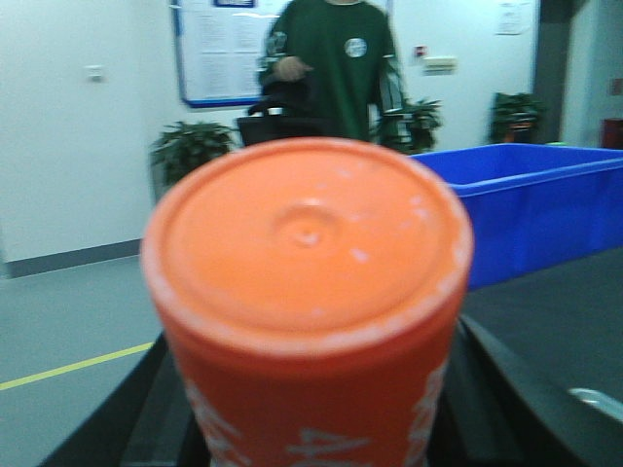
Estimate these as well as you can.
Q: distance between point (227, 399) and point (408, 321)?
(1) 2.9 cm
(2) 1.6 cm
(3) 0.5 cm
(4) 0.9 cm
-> (1) 2.9 cm
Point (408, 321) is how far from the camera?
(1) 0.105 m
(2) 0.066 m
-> (2) 0.066 m
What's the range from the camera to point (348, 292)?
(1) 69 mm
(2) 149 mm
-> (1) 69 mm
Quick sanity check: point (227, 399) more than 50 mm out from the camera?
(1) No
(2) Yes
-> (2) Yes
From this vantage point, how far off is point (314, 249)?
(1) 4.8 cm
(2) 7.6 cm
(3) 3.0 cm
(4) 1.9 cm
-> (2) 7.6 cm
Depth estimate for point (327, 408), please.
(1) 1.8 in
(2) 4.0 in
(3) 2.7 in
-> (3) 2.7 in
